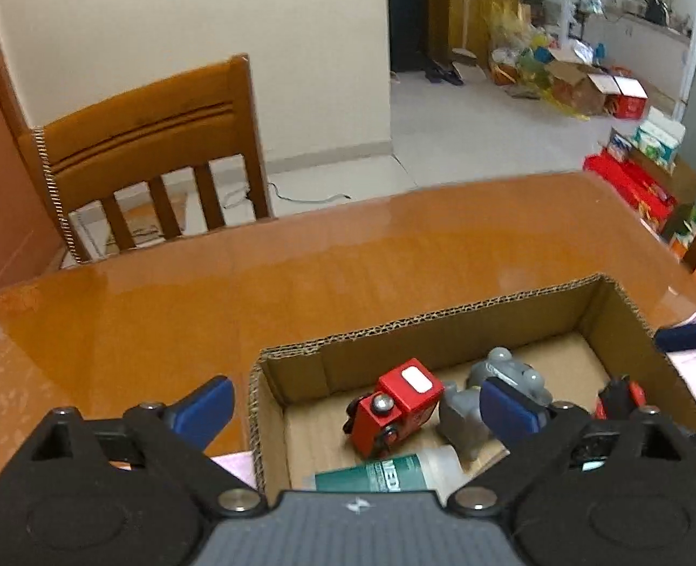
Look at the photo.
Question: Check whether the distance from the camera to the point at (586,282) is below 0.6 feet. Reply YES or NO.
Answer: NO

Question: depth of the point at (547,31)
Answer in feet. Don't use digits.
Answer: Nine feet

Question: If I drew a straight line from the point at (586,282) to the point at (547,31), how long would it be? Answer in feet. Don't use digits.
Answer: Thirteen feet

